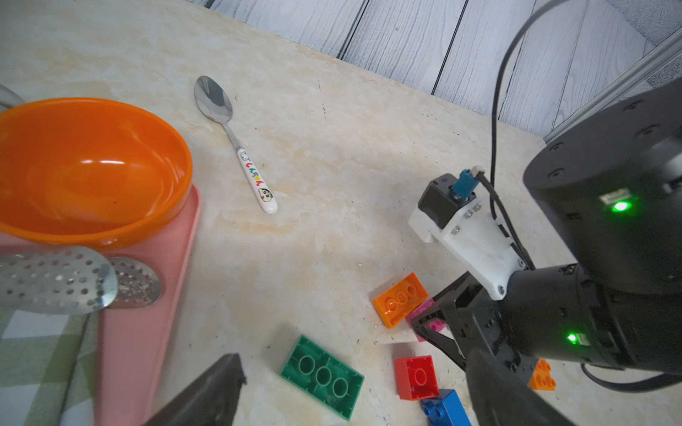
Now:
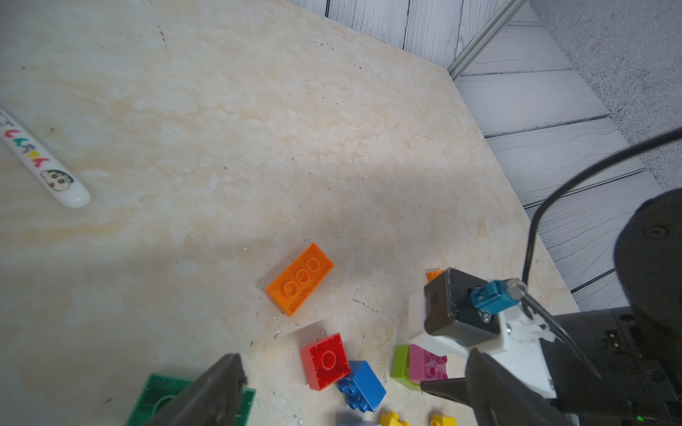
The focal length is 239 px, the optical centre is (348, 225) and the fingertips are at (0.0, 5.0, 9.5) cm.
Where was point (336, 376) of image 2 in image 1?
[425, 394]
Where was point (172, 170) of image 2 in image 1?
[320, 198]
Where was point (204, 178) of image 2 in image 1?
[339, 207]
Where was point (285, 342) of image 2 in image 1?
[381, 350]
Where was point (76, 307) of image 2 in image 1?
[261, 277]
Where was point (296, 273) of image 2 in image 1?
[397, 294]
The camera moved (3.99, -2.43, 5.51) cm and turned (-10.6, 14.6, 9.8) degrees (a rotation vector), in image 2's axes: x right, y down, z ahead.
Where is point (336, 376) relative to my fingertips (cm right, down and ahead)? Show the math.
In image 1: (425, 394)
Lens distortion: small
With the camera's turn undone = (425, 394) rotated by (10.6, -14.6, -9.8) degrees = (377, 320)
Shift in y = 320 - 376 = -56 px
Pixels from centre = 320 - 225 = 95 px
Depth = (focal length · move down - pixels from centre · move ahead) / shift = (239 · (-2.43) - 95 · 5.51) / (-56) = (-580.77 - 523.45) / (-56) = -1104.22 / (-56) = 19.7 cm
Right of the camera ≈ -1.1 cm
Down from the camera ≈ 11.7 cm
Offset = (right, down, depth) - fingertips = (-1.1, 11.7, 19.7) - (0.0, 5.0, 9.5) = (-1.1, 6.7, 10.2) cm
Between the fingers? no
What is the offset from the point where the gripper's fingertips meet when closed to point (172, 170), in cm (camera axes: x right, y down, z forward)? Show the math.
In image 1: (320, 198)
Lens distortion: small
With the camera's turn undone = (320, 198) rotated by (10.6, -14.6, -9.8) degrees = (244, 160)
Shift in x = 244 - 172 = 72 px
Pixels from centre = 244 - 348 = -104 px
Depth = (focal length · move right - pixels from centre · move ahead) / shift = (239 · 3.99 - (-104) · 5.51) / 72 = (953.61 - (-573.04)) / 72 = 1526.65 / 72 = 21.2 cm
Right of the camera ≈ -15.8 cm
Down from the camera ≈ -4.6 cm
Offset = (right, down, depth) - fingertips = (-15.8, -4.6, 21.2) - (0.0, 5.0, 9.5) = (-15.8, -9.6, 11.7) cm
Between the fingers? no
